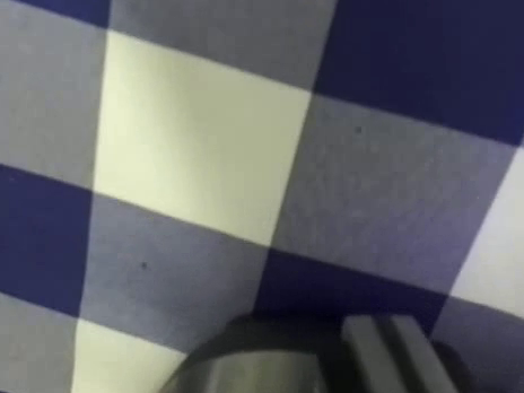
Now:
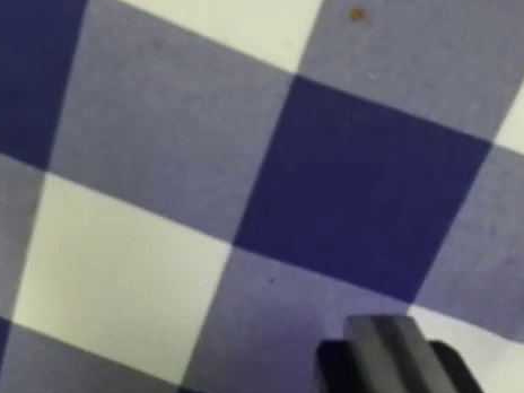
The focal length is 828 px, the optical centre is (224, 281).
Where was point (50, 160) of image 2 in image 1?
[110, 17]
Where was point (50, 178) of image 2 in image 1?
[112, 37]
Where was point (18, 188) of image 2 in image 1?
[82, 50]
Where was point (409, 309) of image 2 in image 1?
[513, 156]
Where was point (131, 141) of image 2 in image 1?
out of view
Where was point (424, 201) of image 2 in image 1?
out of view
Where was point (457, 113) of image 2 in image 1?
out of view
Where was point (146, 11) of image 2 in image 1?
out of view
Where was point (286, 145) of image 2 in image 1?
out of view
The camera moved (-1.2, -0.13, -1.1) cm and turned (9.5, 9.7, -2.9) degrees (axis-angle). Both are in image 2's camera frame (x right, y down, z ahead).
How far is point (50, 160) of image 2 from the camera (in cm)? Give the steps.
Match in image 1: (110, 17)
Lens distortion: small
With the camera's turn undone = (110, 17) rotated by (-9.5, -9.7, 2.9) degrees = (-20, 146)
Parallax in x = -20 - 50 = -70 px
Pixels from centre = -20 - 224 = -244 px
Depth = (focal length * move right - pixels from centre * move ahead) / parallax = (828 * (-1.2) - (-244) * (-1.1)) / (-70) = (-993.6 - 268.4) / (-70) = -1262 / (-70) = 18.0 cm
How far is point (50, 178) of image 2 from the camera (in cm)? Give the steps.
Match in image 1: (112, 37)
Lens distortion: small
With the camera's turn undone = (112, 37) rotated by (-9.5, -9.7, 2.9) degrees = (-20, 166)
Parallax in x = -20 - 50 = -70 px
Pixels from centre = -20 - 224 = -244 px
Depth = (focal length * move right - pixels from centre * move ahead) / parallax = (828 * (-1.2) - (-244) * (-1.1)) / (-70) = (-993.6 - 268.4) / (-70) = -1262 / (-70) = 18.0 cm
